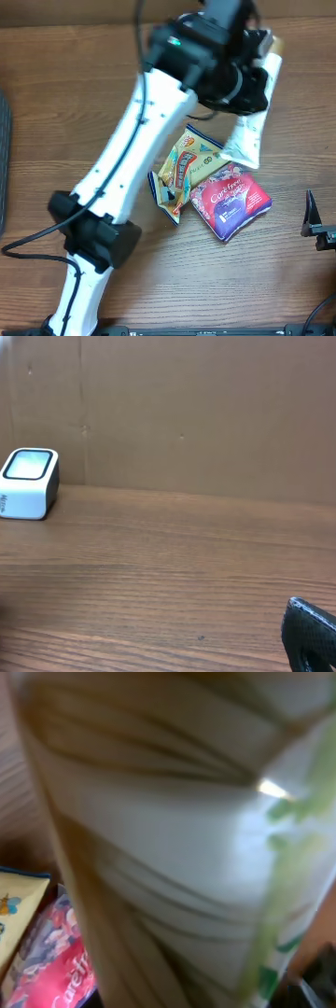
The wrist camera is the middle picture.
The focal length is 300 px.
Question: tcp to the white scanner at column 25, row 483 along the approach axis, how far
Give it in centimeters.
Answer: ~38.6 centimeters.

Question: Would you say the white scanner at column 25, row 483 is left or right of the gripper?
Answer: Left.

